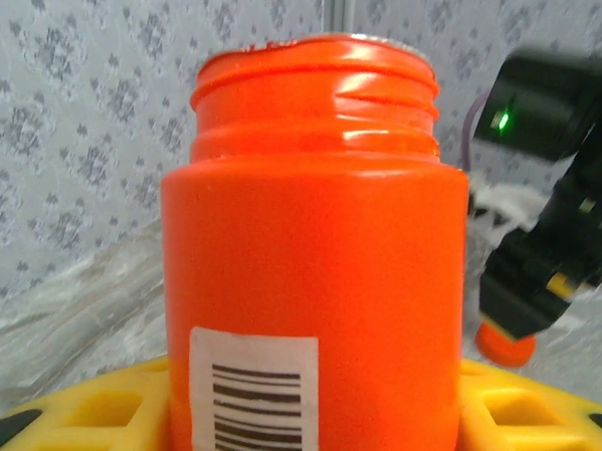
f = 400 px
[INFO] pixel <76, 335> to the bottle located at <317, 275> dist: 43.3 cm
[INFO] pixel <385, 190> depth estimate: 4.8 cm
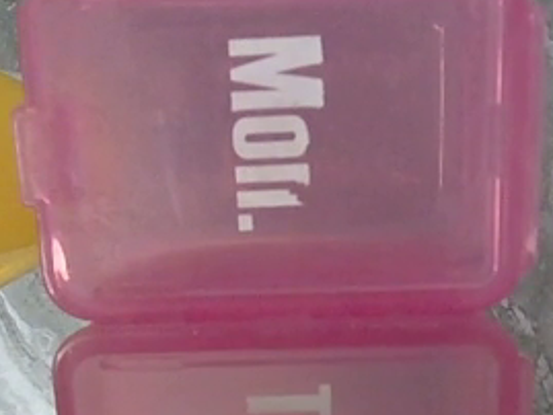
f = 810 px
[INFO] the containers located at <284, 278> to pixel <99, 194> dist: 1.6 cm
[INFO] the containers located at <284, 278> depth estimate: 6.3 cm
